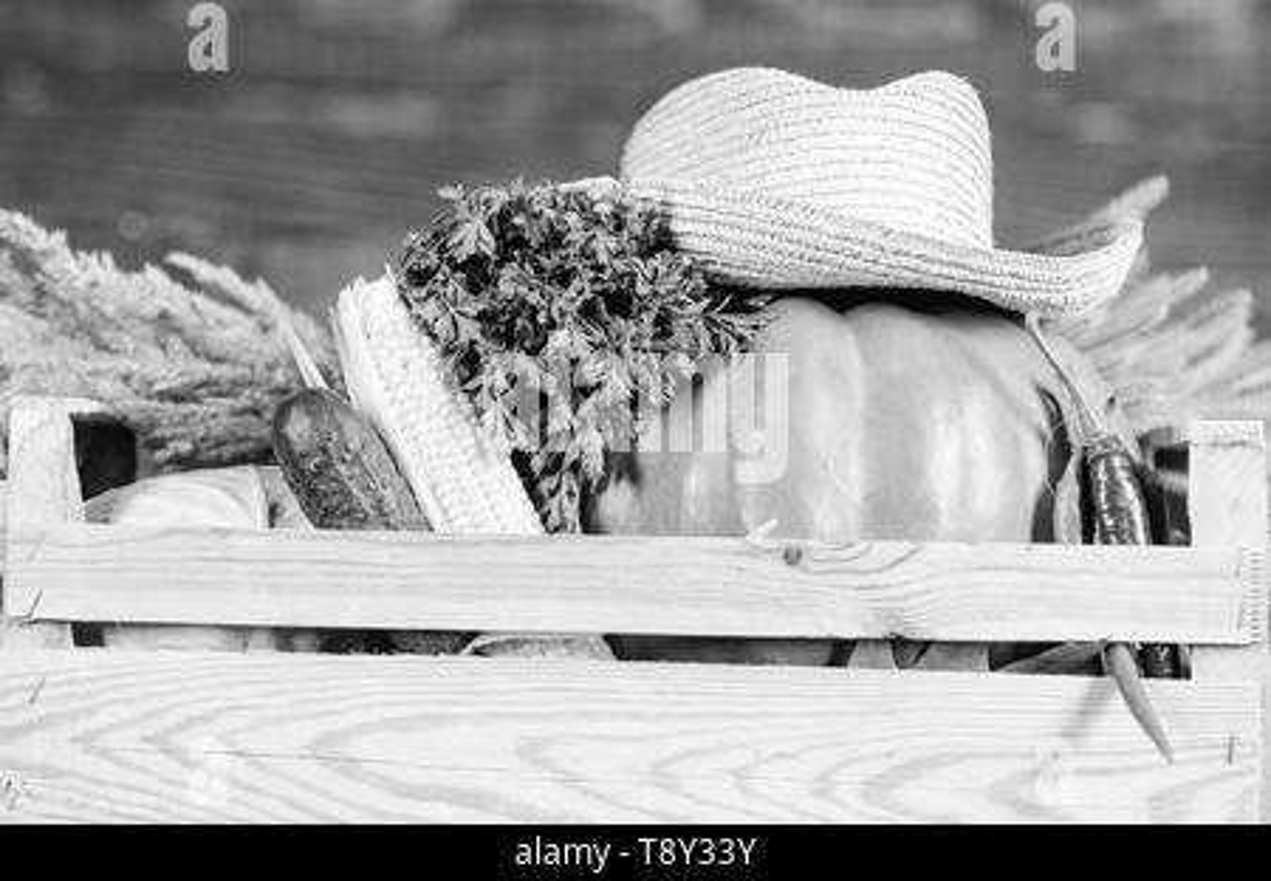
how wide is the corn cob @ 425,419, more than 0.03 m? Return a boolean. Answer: true
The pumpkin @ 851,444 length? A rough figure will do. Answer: 27 cm
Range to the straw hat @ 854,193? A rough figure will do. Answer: 148 cm
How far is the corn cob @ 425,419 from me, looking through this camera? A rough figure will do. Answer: 142 cm
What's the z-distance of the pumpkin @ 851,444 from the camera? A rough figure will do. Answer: 141 cm
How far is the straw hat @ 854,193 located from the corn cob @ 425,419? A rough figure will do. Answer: 26 cm
